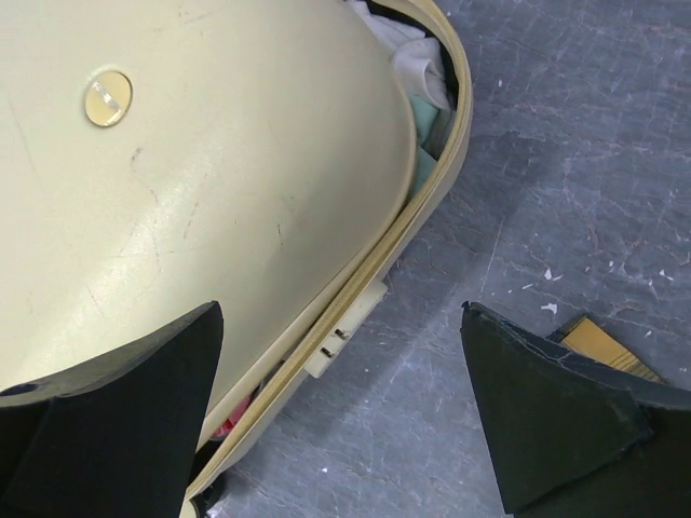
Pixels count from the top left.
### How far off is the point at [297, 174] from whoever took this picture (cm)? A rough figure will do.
18 cm

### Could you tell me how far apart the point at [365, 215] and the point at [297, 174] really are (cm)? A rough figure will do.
5 cm

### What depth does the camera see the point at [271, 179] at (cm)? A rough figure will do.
18 cm

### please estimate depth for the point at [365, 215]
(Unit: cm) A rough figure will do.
22 cm

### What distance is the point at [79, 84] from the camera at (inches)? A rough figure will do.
8 in

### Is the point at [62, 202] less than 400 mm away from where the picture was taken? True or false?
true

